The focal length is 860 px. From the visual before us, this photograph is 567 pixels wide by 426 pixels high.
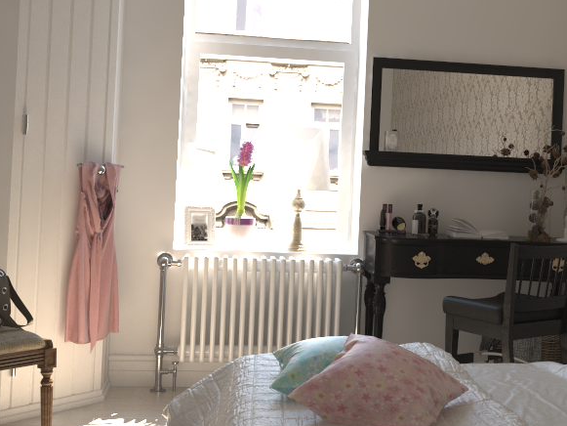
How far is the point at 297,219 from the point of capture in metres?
4.56

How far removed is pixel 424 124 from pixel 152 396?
1.94m

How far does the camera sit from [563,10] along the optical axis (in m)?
4.53

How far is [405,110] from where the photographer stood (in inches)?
177

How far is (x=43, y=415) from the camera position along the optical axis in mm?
3307

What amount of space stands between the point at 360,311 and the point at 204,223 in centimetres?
93

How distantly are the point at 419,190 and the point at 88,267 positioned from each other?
1722mm

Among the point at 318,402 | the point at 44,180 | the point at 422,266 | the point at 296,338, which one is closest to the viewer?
the point at 318,402

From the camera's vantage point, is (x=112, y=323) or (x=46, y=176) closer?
(x=46, y=176)

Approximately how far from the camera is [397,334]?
15.0 ft

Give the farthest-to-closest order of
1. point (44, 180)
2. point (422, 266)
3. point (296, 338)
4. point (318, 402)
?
point (296, 338) > point (422, 266) > point (44, 180) > point (318, 402)

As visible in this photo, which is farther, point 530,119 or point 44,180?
point 530,119

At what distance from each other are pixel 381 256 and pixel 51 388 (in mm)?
1643

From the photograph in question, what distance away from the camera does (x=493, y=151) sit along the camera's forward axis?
454 centimetres

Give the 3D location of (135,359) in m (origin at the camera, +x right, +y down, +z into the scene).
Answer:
(-0.74, 0.73, 4.45)

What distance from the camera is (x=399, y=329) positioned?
15.0 feet

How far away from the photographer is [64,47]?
3883 millimetres

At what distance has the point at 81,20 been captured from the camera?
3.94 meters

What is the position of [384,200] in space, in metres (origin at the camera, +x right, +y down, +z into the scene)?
(0.53, -0.06, 4.52)

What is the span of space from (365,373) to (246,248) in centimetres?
245

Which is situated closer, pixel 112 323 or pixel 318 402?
pixel 318 402

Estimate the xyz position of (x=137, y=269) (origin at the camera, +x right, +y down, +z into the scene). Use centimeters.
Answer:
(-73, 28, 444)

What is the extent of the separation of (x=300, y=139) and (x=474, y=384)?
87.3 inches
